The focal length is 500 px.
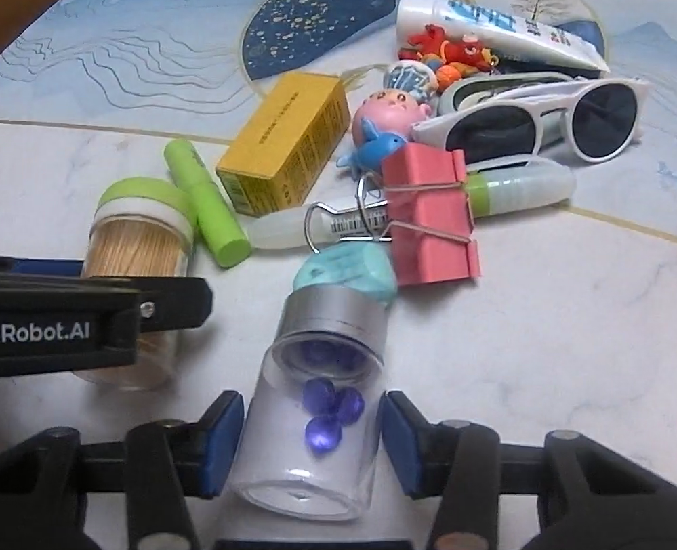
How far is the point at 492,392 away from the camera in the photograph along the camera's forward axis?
6.92 inches

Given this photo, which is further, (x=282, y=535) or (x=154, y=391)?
(x=154, y=391)

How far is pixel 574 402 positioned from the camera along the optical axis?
168 mm

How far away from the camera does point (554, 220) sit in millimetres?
210

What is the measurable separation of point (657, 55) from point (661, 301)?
19.0cm

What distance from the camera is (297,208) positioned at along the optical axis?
21.3 cm

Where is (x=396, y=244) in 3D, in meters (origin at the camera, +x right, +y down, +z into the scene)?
(0.022, -0.012, 0.191)

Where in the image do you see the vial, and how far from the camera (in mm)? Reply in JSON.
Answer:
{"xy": [312, 432], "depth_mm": 136}

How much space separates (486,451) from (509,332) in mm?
107

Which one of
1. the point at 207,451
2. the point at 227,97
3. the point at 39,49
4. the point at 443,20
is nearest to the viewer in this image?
the point at 207,451

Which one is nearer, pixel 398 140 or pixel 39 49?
pixel 398 140

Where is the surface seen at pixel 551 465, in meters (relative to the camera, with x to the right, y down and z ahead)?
(0.039, 0.034, 0.082)

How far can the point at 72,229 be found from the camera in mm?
253

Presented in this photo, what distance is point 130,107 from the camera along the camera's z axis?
1.000 ft

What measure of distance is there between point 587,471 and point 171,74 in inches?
13.20

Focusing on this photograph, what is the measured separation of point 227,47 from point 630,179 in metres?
0.268

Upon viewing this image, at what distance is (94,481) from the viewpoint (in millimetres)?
83

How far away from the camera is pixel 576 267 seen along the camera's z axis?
196mm
